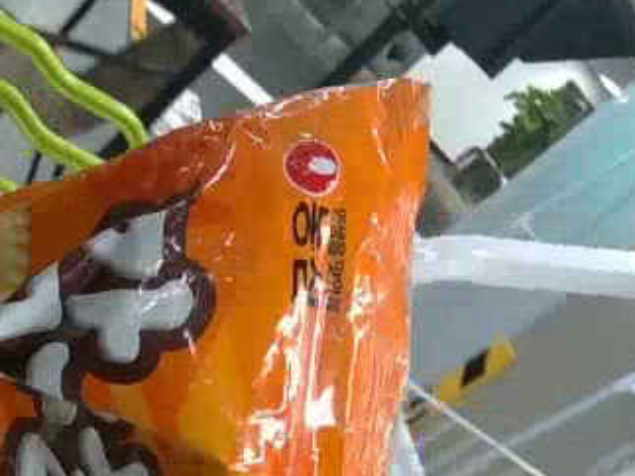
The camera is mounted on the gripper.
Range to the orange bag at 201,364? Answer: I'd estimate 15.6 cm.
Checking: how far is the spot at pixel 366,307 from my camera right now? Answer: It's 18.1 cm away.
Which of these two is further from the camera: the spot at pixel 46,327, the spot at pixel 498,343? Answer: The spot at pixel 498,343, it's more distant.
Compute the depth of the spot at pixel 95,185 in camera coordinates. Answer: 19.9 cm from the camera.
